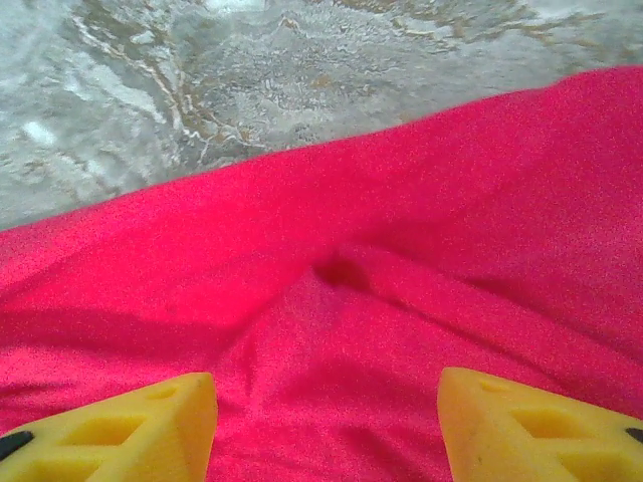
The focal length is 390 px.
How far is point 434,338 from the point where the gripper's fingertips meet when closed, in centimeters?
7.6

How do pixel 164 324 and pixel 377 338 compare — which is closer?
pixel 377 338

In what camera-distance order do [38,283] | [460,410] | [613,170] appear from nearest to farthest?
[460,410]
[613,170]
[38,283]

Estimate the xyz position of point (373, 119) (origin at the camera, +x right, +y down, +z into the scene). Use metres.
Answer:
(0.024, -0.058, 0.188)

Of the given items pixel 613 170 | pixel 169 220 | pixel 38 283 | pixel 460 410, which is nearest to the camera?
pixel 460 410

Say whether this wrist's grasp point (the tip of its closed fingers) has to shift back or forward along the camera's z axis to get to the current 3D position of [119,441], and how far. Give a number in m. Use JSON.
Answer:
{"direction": "back", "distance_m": 0.020}

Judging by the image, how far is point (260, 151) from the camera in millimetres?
205

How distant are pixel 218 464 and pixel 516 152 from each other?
0.185 m

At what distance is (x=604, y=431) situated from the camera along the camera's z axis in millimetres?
63

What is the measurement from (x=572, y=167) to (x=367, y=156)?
0.077 meters

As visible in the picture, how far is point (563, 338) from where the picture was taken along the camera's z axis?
14.1 cm

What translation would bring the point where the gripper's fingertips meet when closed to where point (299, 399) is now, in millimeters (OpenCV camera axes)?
(-11, 31, 72)

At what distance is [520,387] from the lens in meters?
0.079

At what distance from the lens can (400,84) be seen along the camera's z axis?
18.5cm

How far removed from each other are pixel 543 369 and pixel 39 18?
1.180 ft

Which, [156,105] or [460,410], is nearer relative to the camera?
[460,410]

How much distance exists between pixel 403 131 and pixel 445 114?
0.018 m

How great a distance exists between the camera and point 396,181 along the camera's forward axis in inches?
6.39

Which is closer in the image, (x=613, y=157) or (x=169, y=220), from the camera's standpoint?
(x=613, y=157)

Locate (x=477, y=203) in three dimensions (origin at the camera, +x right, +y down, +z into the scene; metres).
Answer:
(0.060, -0.015, 0.152)

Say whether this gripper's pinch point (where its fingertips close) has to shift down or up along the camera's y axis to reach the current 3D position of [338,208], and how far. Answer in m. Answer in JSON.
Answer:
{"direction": "up", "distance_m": 0.050}

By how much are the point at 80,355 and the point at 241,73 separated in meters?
0.179

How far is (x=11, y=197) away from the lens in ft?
0.857

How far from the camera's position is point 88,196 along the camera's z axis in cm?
24.0

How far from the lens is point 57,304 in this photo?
22.7 centimetres

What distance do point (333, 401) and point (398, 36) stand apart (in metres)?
0.170

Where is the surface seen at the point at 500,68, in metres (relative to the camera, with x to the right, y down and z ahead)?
(0.078, -0.076, 0.171)
